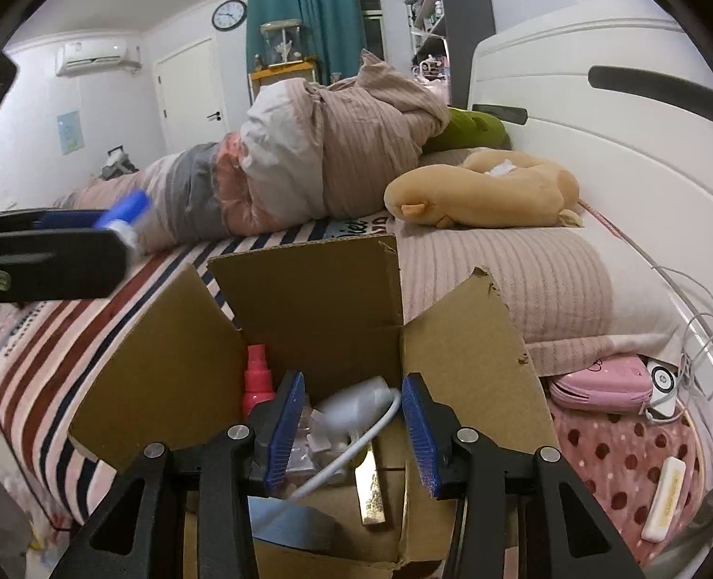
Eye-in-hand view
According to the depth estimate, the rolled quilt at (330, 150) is 52.7 cm from the camera.
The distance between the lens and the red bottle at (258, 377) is 21.2 cm.
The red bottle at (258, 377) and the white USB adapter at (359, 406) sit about 8.4 cm from each other.
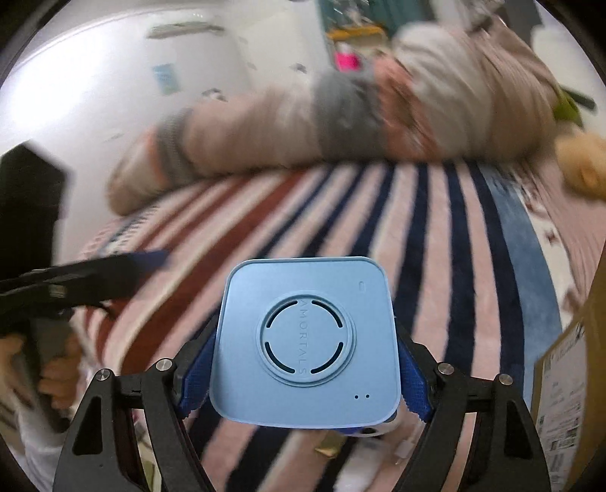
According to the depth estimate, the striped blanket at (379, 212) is 36.3 cm from the camera.
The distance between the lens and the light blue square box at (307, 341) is 9.0 cm.
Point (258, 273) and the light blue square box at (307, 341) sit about 4.1 cm from each other.
